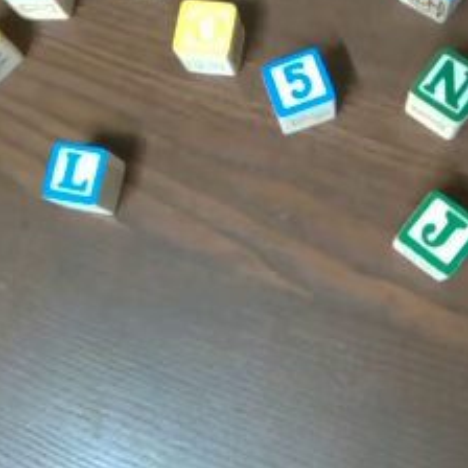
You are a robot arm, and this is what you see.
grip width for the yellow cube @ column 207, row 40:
0.037 m
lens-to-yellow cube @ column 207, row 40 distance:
0.353 m
